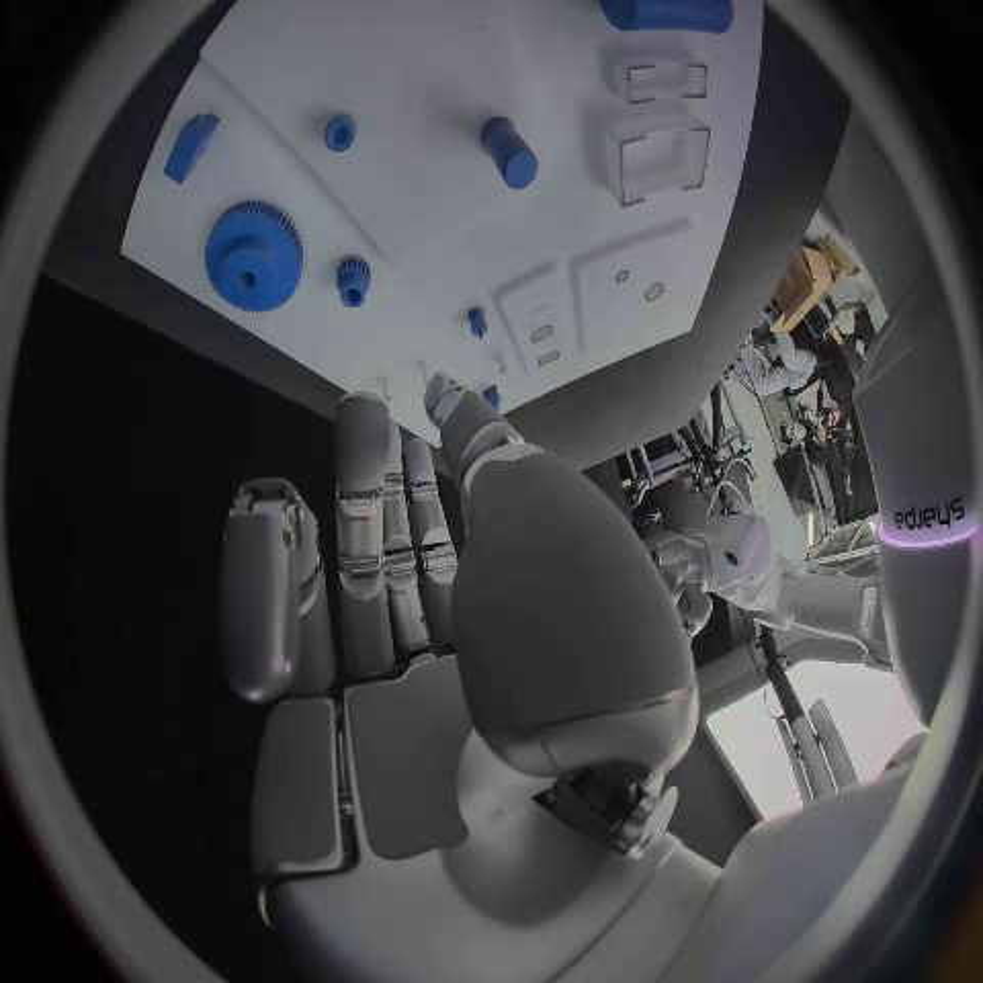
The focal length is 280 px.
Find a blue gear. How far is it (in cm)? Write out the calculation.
Pixel: (353, 271)
Edge pixels: (354, 257), (354, 306)
Span in pixels = 306 - 257 = 49 px
Actual span ≈ 2.6 cm
Depth = focal length * actual span / span in pixels = 280 * 2.6 / 49 = 14.9 cm
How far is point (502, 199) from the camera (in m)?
0.128
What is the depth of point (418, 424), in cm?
31.6
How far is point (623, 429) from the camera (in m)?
0.537
